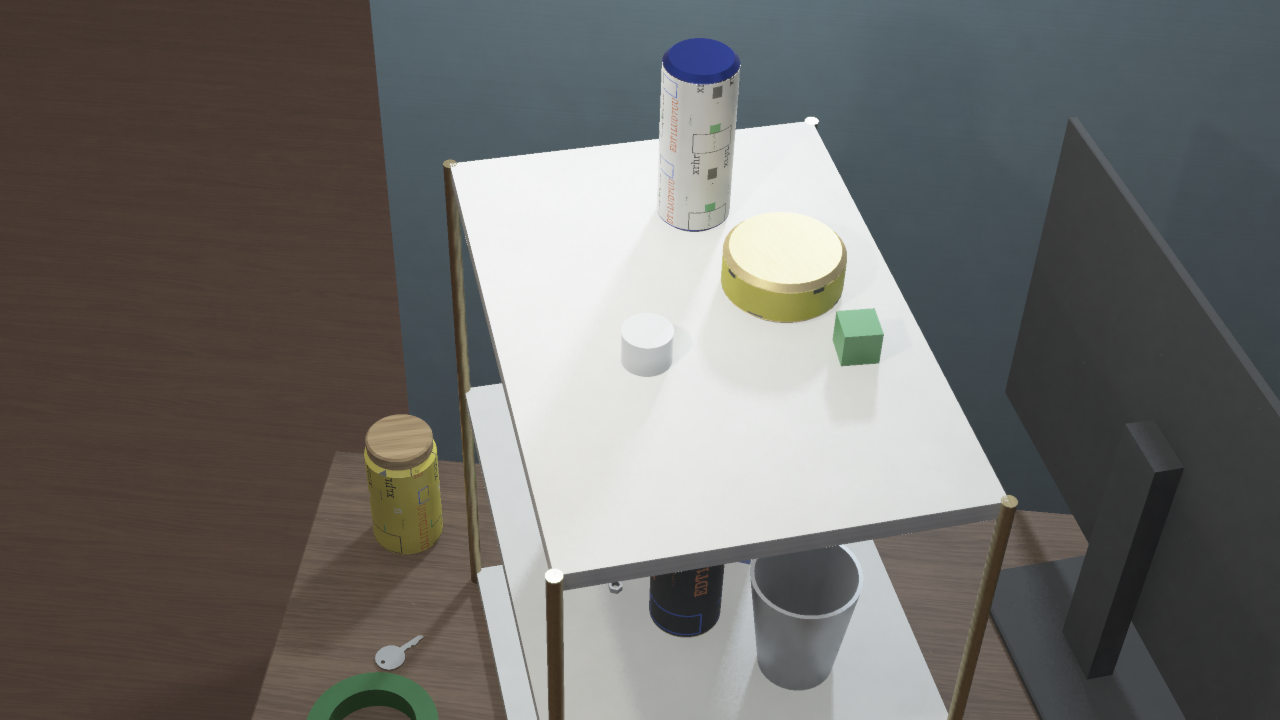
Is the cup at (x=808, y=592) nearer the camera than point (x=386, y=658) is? Yes
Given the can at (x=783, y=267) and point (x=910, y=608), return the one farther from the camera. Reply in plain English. I'd go with point (x=910, y=608).
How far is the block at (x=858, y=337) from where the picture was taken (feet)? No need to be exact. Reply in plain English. 4 feet from the camera.
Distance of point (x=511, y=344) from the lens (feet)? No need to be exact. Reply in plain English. Roughly 4 feet from the viewpoint.
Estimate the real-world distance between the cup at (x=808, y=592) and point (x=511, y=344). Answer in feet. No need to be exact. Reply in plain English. Close to 1 foot.
